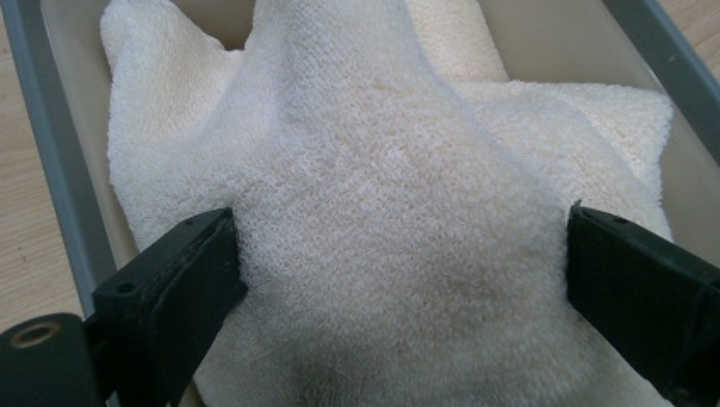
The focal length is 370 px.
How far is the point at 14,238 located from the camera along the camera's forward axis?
0.569ft

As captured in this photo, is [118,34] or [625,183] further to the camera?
[118,34]

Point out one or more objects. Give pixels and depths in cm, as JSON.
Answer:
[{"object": "towel", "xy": [391, 211], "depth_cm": 7.8}]

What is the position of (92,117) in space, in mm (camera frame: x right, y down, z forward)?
(-83, -27, 113)

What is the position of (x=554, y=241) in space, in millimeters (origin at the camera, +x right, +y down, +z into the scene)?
(43, 8, 81)

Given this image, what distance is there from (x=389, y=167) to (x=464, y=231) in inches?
0.81

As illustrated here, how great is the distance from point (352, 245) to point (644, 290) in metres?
0.055

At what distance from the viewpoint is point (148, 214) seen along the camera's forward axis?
0.299 feet

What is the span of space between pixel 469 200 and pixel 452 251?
11 mm

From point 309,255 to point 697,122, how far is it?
0.446 feet

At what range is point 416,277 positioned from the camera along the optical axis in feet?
0.254

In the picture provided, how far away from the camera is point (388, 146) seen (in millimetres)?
80

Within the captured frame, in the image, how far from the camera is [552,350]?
0.078 m

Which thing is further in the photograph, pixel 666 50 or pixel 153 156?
pixel 666 50

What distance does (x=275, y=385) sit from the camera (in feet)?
0.283

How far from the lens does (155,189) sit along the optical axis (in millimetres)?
92

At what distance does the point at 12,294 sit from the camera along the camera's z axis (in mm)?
168
